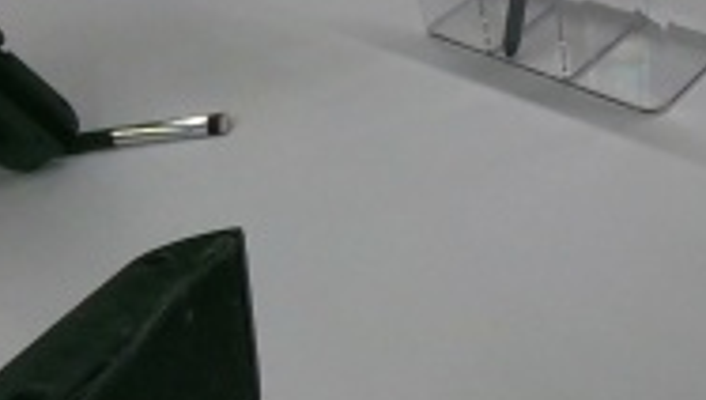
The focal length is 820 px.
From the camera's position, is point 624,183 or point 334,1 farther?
point 334,1

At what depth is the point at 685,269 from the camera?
23.9cm

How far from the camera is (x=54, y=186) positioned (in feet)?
1.177

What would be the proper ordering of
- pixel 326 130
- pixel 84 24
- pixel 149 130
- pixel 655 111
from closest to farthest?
pixel 655 111
pixel 326 130
pixel 149 130
pixel 84 24

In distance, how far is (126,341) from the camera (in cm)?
7.3

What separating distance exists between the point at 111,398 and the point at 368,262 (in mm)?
212

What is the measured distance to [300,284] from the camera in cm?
28.0

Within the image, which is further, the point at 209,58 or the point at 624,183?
the point at 209,58

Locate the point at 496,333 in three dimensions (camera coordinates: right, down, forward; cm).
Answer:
(4.3, 4.0, 24.2)

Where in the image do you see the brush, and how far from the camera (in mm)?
(152, 130), 367 mm

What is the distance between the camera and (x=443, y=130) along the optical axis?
32.1 cm

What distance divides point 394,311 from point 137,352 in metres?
0.190

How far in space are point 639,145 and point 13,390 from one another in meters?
0.256

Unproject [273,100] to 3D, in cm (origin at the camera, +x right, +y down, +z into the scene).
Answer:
(-3.2, -4.3, 36.7)

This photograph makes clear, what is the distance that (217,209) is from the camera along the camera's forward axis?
0.321 meters

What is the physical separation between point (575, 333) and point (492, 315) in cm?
2.7

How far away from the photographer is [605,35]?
28.8 cm

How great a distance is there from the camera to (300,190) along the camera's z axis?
316 millimetres
